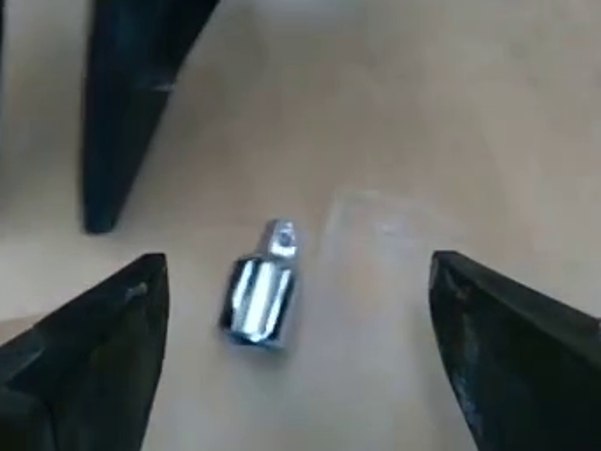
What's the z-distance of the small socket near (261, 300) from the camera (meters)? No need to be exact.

0.12 m

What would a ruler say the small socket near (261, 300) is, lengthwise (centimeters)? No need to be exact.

3 cm

